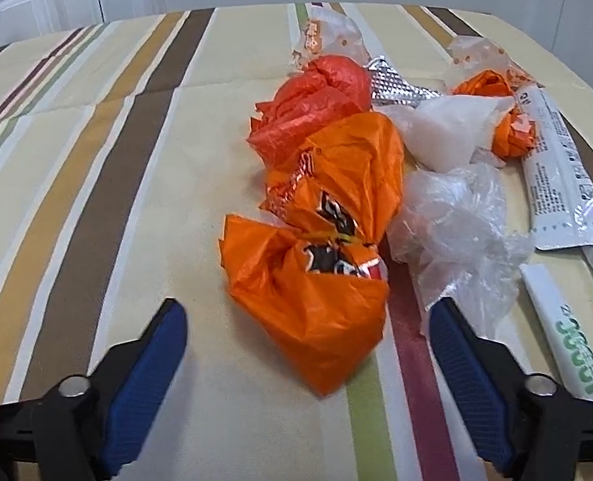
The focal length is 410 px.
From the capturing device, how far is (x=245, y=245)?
134 millimetres

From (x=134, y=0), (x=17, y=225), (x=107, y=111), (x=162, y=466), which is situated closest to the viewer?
(x=162, y=466)

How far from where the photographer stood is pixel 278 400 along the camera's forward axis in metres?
0.130

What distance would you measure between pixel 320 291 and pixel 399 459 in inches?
2.42

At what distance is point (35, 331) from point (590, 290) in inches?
9.64

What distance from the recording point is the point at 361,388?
13.2 cm

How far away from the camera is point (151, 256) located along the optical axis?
0.173 m

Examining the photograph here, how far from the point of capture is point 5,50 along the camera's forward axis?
407mm

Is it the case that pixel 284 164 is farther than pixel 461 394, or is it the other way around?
pixel 284 164

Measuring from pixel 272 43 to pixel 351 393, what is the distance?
304mm

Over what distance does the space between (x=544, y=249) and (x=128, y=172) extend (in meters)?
0.220

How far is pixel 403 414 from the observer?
4.90 inches

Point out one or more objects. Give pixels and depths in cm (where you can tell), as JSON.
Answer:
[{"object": "striped desk", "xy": [1, 199], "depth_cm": 20.2}, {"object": "clear bag", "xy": [454, 238]}, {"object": "orange bag", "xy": [310, 297], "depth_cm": 11.8}]

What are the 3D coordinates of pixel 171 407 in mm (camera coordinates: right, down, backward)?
(-43, 59, -128)

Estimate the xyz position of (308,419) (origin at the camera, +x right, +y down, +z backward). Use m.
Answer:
(0.004, 0.060, -0.125)

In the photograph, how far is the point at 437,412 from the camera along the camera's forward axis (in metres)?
0.124

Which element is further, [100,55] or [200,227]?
[100,55]

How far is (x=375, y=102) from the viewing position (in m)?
0.243
